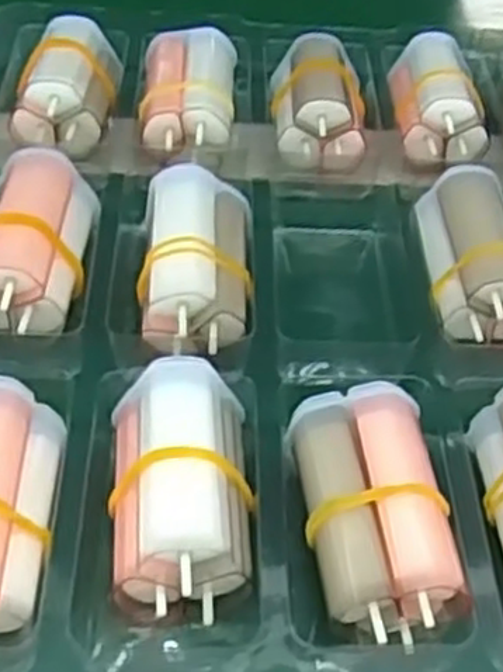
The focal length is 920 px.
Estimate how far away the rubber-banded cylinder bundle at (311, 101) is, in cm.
37.9
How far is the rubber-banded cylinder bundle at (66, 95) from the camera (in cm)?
36.8
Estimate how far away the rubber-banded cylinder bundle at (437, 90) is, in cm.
39.0
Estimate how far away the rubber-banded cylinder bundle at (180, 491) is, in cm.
24.7
